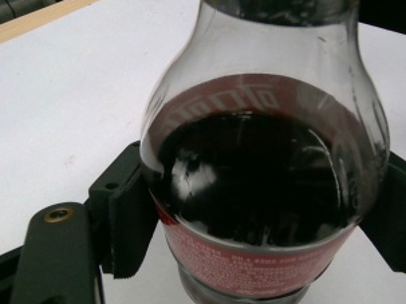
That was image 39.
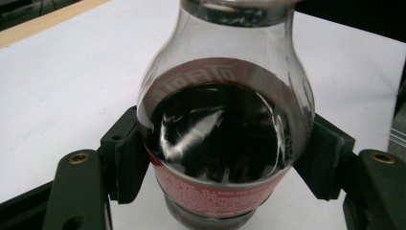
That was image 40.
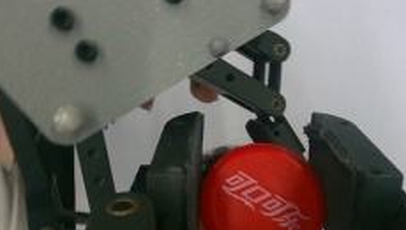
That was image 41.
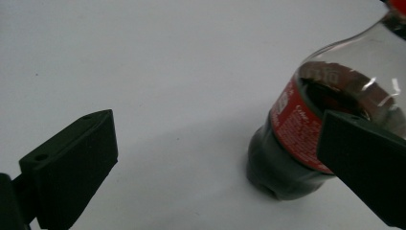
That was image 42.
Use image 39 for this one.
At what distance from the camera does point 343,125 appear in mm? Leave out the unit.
60
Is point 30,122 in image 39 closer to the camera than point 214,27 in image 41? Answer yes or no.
No
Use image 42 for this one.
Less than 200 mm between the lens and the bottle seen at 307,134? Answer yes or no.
Yes
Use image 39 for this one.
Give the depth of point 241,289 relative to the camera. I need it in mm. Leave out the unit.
81
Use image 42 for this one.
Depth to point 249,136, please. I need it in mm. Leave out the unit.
205
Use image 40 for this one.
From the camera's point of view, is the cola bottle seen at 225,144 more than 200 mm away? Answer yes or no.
No
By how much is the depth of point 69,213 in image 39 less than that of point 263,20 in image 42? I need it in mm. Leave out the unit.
286
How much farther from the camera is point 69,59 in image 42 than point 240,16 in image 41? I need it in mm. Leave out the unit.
159
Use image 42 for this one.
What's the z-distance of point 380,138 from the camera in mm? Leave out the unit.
67
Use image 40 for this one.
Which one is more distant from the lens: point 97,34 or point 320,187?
point 97,34
